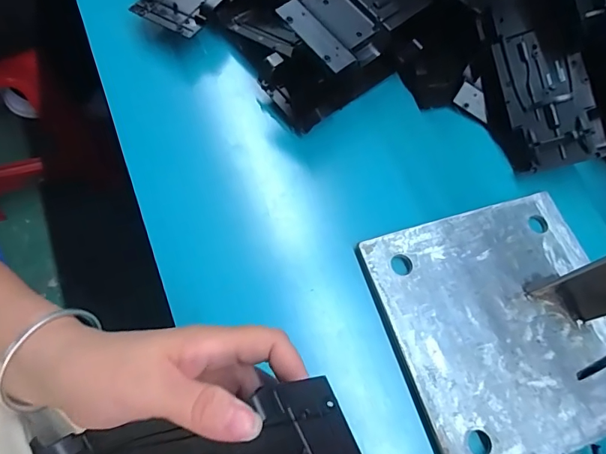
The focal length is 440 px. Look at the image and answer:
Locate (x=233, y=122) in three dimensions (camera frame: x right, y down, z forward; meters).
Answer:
(-0.065, -0.097, 0.405)

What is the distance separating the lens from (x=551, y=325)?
0.354m

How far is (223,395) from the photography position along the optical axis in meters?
0.191

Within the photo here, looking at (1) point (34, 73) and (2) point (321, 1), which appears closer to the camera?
(2) point (321, 1)

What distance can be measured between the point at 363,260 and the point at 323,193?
7.1 centimetres

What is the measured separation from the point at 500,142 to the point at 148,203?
0.332 m

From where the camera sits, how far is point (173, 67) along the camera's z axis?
0.421 m

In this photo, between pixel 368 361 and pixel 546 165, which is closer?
pixel 368 361

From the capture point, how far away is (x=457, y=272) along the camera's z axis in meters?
0.363

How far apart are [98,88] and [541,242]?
83.5 centimetres

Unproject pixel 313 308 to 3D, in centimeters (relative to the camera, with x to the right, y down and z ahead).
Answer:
(0.8, 6.4, 34.7)

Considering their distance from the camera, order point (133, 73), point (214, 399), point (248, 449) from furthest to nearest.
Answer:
point (133, 73)
point (248, 449)
point (214, 399)

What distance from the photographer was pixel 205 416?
0.606ft

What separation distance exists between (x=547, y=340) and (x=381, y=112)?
246 millimetres

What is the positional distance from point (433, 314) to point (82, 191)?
0.989 metres

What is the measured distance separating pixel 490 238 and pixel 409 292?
0.310 ft

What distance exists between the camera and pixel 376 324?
34.6 centimetres

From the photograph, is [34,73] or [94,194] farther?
[94,194]

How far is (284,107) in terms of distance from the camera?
40.9 centimetres

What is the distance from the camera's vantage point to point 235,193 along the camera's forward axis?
0.379m

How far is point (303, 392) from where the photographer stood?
19.7 cm

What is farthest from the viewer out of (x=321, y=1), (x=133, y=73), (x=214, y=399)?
(x=133, y=73)

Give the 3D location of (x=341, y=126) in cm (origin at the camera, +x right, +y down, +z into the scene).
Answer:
(3.7, -9.6, 41.5)
